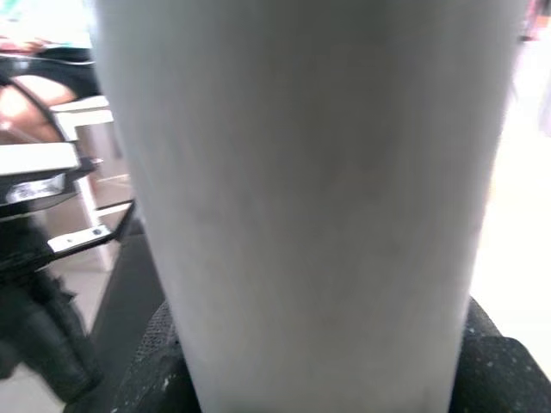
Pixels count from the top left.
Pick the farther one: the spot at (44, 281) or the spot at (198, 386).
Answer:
spot at (44, 281)
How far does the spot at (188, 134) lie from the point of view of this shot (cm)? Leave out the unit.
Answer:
4.6
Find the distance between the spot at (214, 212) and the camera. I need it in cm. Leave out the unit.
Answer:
5.0
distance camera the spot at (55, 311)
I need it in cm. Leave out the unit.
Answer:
17.6
